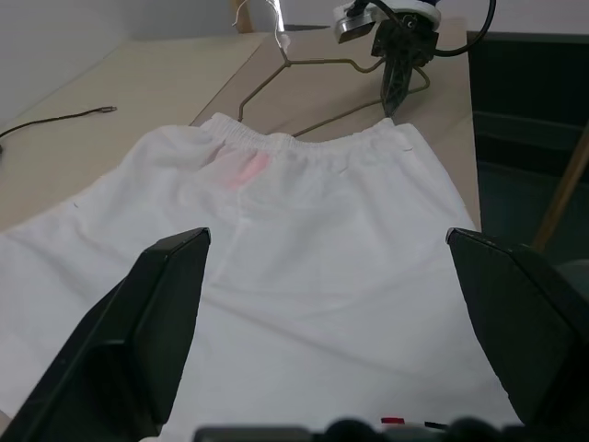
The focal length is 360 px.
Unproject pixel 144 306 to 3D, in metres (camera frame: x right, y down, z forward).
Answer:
(-0.026, 0.015, 0.064)

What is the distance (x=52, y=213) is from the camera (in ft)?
1.37

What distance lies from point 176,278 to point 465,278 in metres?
0.07

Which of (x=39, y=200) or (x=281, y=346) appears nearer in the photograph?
(x=281, y=346)

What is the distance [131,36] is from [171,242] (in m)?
0.99

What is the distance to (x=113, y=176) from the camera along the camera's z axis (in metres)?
0.42

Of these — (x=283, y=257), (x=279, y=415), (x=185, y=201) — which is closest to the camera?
(x=279, y=415)

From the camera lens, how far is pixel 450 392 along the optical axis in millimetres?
218

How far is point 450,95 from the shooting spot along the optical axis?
48.5 cm

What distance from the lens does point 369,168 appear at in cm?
37.2

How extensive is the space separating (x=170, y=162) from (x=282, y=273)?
8.12 inches

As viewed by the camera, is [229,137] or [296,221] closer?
[296,221]

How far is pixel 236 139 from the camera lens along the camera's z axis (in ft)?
1.44

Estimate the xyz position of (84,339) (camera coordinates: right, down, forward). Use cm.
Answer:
(-3.5, 2.0, 6.1)

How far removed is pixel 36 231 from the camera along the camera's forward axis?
15.50 inches

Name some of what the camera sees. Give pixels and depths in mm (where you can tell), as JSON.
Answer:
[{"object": "hanger", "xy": [319, 62]}, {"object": "shorts", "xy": [275, 276], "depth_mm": 303}]

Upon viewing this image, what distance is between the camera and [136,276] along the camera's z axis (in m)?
0.07
